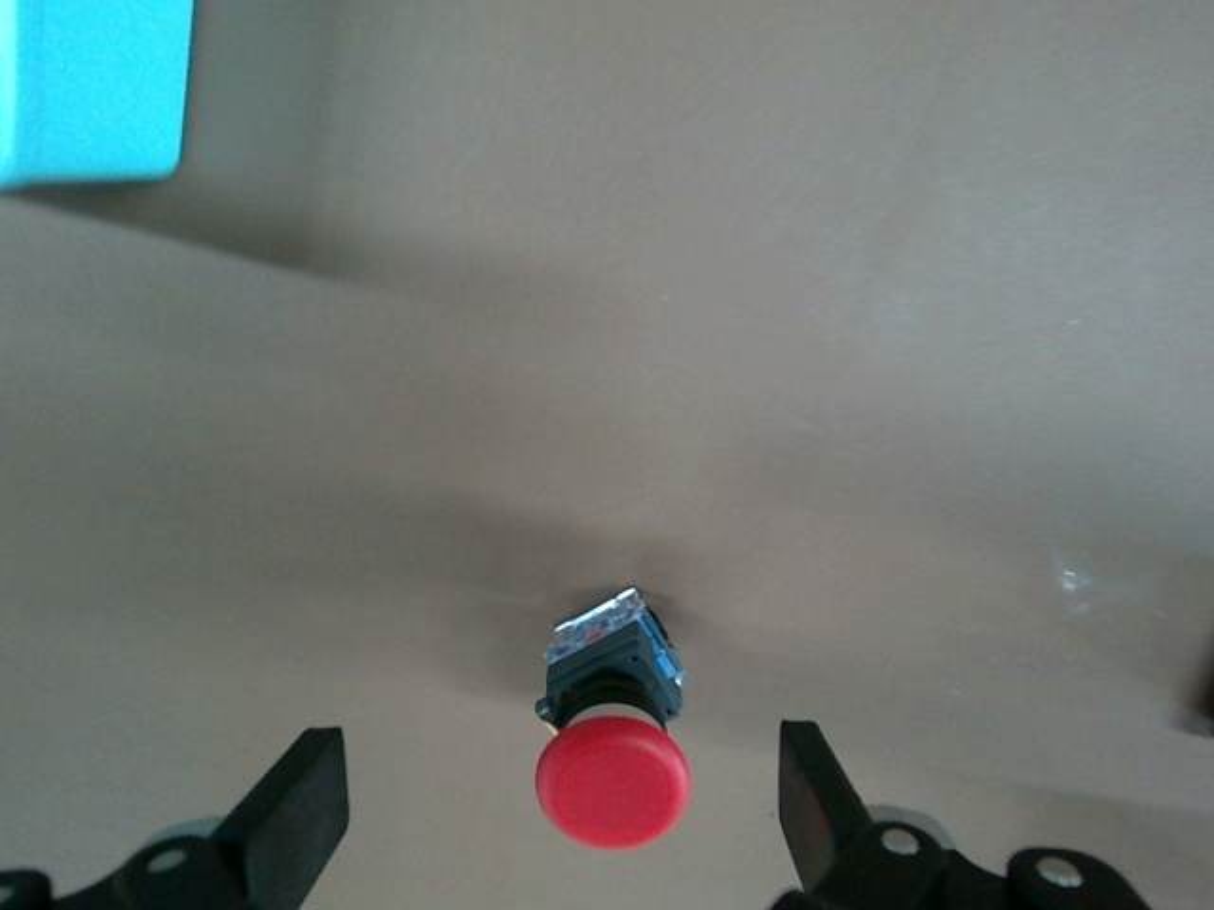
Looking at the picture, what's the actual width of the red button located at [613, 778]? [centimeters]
3.9
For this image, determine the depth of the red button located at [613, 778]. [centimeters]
18.5
